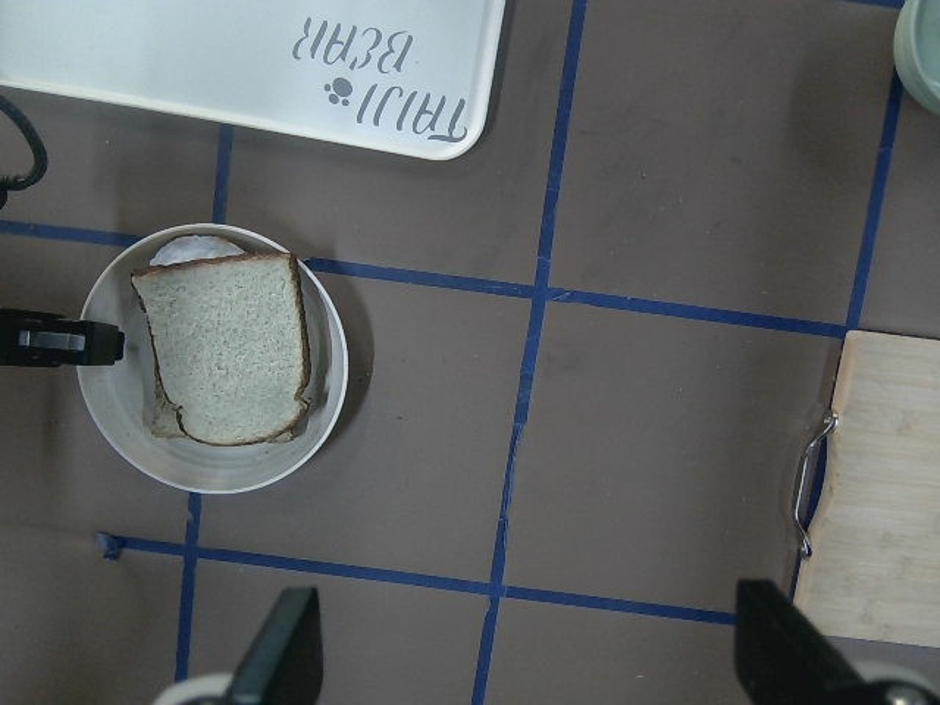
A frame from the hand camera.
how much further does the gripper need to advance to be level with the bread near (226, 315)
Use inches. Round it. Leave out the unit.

13

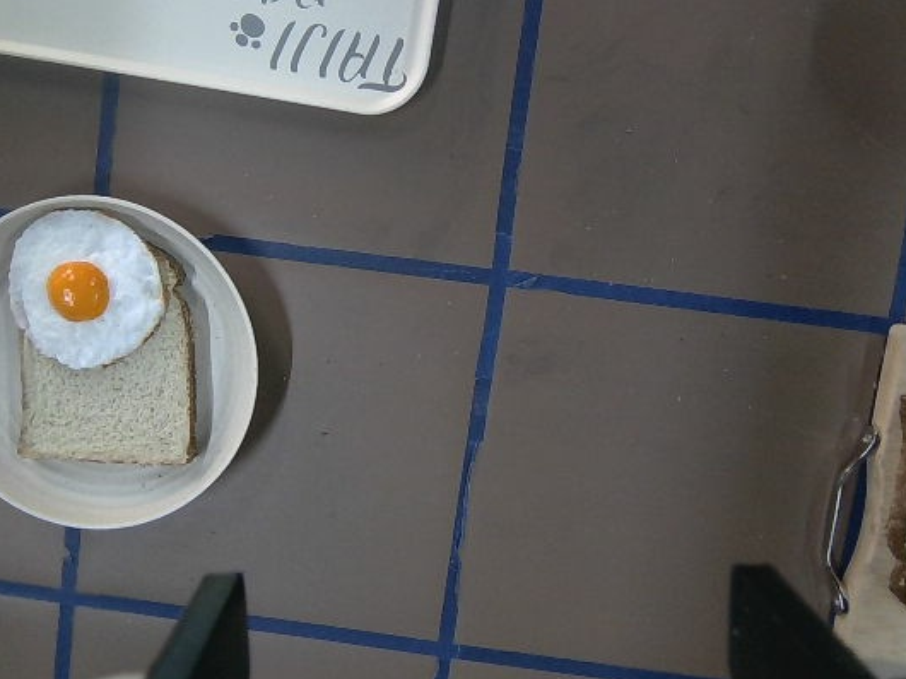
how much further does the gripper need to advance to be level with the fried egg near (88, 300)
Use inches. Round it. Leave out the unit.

12

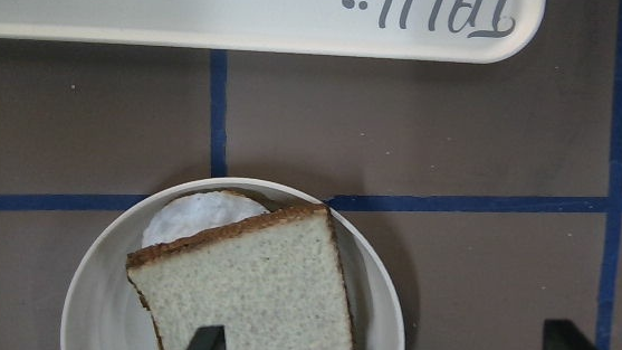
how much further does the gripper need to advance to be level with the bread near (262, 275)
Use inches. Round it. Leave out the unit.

5

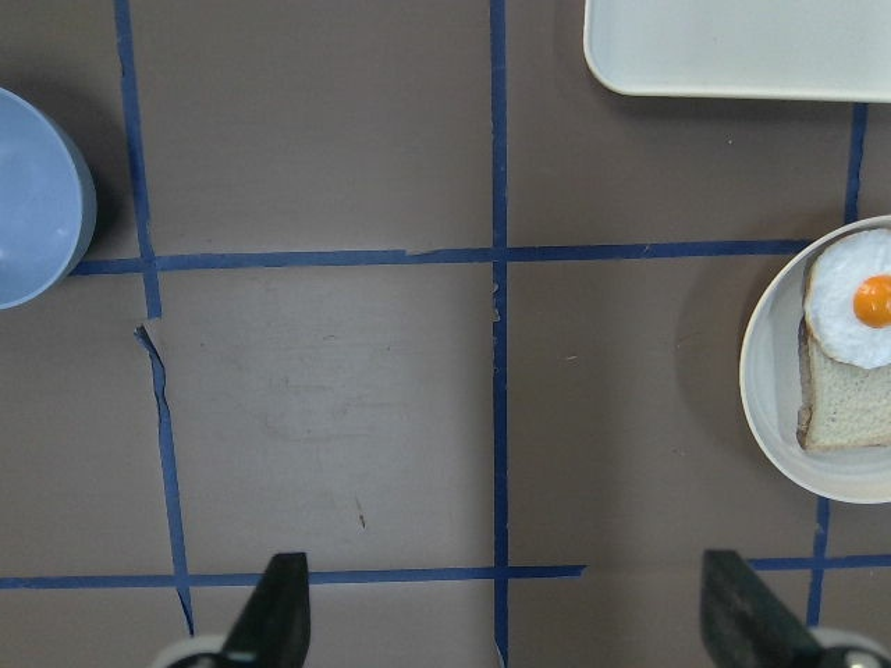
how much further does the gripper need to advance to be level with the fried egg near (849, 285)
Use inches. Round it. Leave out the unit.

11

